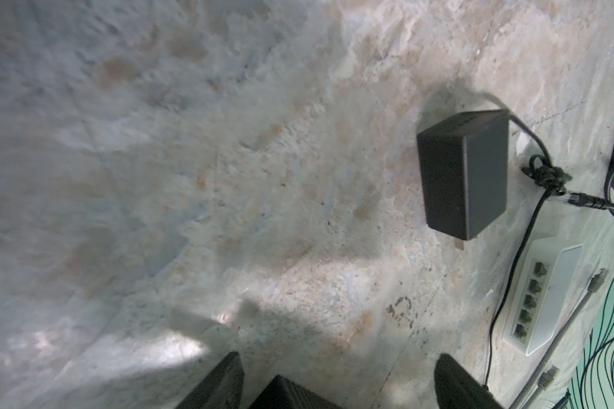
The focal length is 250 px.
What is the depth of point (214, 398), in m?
0.072
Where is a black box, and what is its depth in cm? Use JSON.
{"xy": [462, 148], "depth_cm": 10.3}
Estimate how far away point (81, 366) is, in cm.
7.2
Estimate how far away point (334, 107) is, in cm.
9.3
